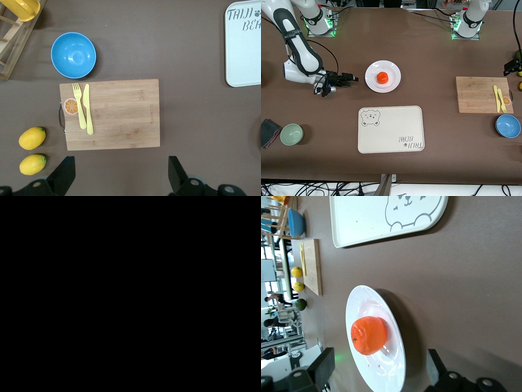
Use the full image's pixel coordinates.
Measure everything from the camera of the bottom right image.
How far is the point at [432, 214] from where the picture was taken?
7.9 inches

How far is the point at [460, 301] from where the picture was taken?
7.5 inches

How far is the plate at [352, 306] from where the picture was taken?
14.7 inches

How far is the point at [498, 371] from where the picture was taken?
6.6 inches

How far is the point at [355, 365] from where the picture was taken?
19.3 inches

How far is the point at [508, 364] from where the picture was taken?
6.2 inches

